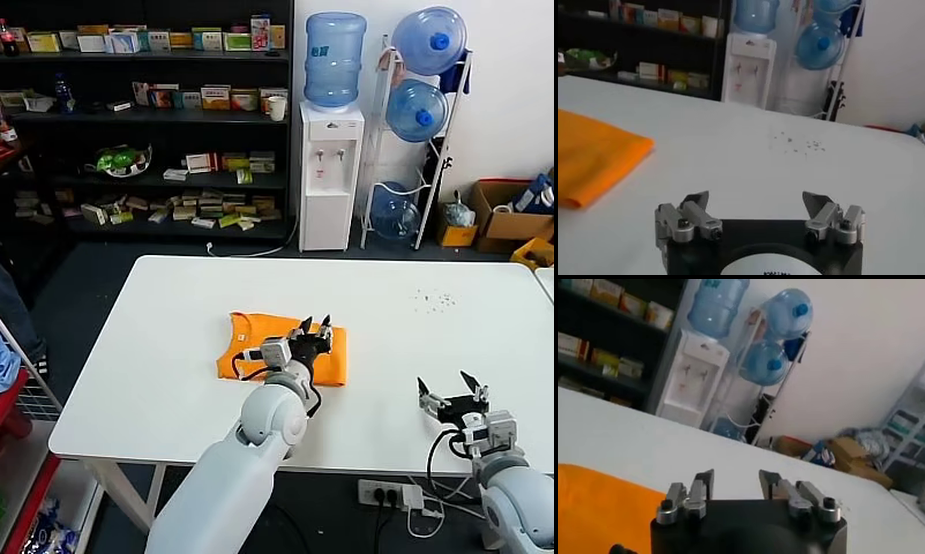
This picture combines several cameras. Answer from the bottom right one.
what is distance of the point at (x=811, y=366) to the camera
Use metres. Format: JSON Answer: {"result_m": 2.01}
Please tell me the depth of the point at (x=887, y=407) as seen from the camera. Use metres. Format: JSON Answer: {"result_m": 2.38}
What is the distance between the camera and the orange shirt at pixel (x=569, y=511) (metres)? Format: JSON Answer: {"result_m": 0.25}
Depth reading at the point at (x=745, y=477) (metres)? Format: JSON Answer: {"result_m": 0.48}
